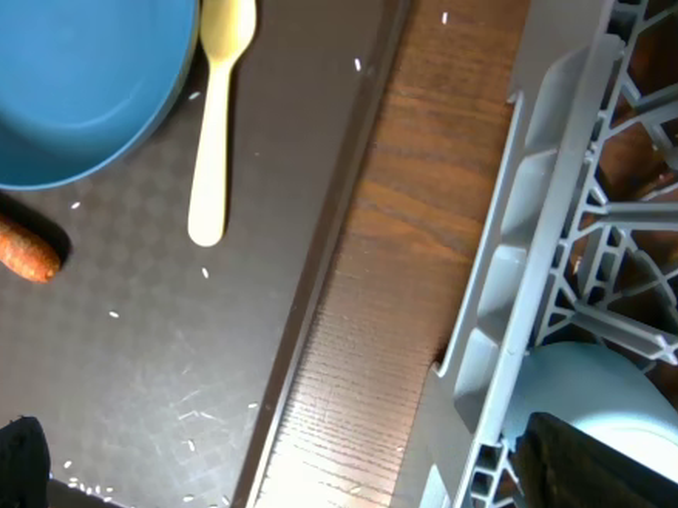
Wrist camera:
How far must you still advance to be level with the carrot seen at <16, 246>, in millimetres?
217 mm
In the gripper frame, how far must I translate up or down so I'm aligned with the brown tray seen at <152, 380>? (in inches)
down by 5.1 in
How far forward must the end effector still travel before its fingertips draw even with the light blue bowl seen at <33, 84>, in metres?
0.271 m
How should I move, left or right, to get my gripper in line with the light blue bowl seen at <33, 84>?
left
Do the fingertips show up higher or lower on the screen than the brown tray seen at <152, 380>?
lower
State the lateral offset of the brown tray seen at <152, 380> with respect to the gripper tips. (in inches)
left by 3.2 in
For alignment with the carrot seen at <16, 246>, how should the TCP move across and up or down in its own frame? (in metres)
left by 0.161 m; down by 0.041 m
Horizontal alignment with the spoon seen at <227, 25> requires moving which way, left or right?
left
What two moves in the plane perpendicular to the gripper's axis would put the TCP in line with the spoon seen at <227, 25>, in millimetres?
left by 28 mm; up by 83 mm
